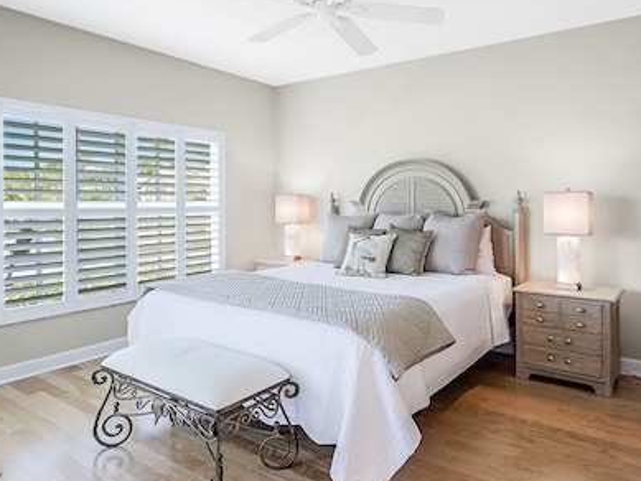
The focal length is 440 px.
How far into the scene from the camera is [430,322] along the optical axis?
94.7 inches

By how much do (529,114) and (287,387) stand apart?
9.27 feet

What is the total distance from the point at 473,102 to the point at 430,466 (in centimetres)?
293

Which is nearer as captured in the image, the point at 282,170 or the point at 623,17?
the point at 623,17

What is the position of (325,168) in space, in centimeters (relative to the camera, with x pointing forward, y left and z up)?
(504, -9, 82)

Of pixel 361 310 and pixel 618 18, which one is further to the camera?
pixel 618 18

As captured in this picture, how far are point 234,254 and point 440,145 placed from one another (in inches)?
103

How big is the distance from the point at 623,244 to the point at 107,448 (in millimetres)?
3560

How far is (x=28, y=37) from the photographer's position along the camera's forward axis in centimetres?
373

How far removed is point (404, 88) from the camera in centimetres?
422

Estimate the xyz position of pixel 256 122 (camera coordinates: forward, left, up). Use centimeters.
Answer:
(533, 71, 140)

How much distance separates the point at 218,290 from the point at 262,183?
8.86ft

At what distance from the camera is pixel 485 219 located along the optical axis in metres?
3.59

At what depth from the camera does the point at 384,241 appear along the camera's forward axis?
3491 millimetres

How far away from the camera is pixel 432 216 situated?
3.74m

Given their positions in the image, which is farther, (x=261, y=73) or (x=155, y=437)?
(x=261, y=73)

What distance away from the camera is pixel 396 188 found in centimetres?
427

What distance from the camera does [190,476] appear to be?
2.35 meters

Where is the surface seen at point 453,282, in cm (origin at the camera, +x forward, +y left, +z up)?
(306, -97, -30)

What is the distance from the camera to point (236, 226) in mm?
5238

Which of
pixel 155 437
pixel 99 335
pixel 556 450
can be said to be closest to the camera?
pixel 556 450

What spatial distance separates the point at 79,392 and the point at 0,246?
1.23 m

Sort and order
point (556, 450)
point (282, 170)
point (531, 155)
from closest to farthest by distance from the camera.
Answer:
point (556, 450), point (531, 155), point (282, 170)
